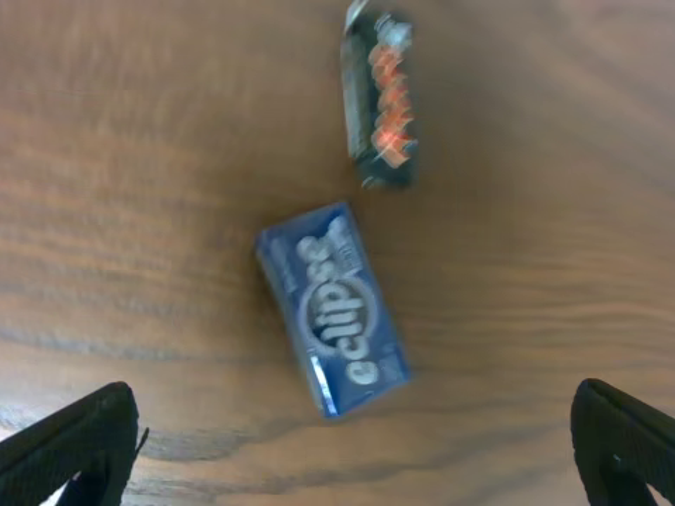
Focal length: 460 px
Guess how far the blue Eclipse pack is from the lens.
17.7 centimeters.

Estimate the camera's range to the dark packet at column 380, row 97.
20.0 centimeters.

